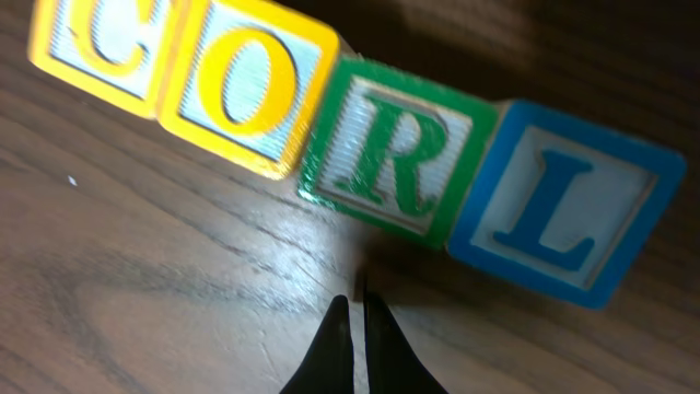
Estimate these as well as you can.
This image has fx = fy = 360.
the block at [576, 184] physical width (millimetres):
30
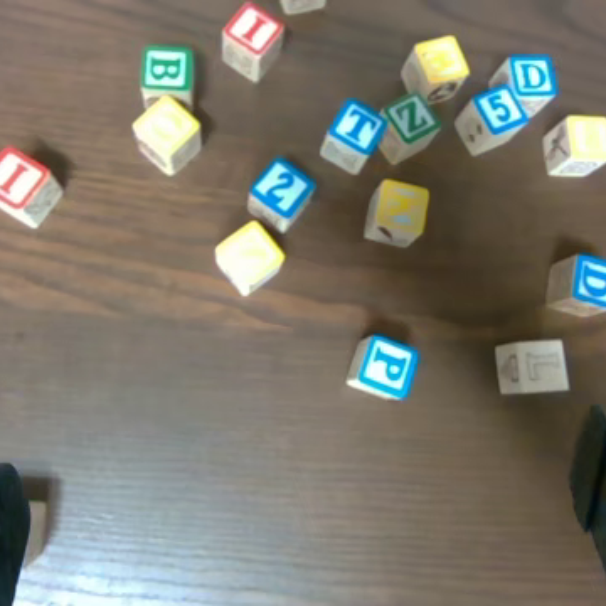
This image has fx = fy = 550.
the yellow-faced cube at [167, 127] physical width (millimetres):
38
